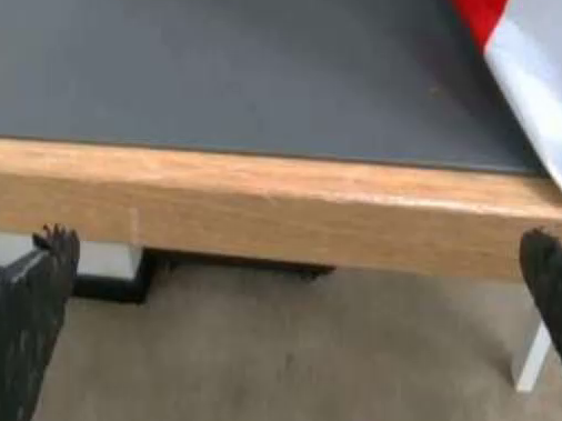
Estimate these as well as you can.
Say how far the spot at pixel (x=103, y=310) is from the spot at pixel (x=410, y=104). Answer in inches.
Around 42.1 in.

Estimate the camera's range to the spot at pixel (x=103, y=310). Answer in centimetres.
Around 116.8 cm.

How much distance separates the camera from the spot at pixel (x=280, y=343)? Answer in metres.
Around 1.126 m.

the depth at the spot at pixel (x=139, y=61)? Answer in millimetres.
Around 243 mm.

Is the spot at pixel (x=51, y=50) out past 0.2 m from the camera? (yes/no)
Yes.

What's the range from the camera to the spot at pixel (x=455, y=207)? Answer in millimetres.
Around 178 mm.

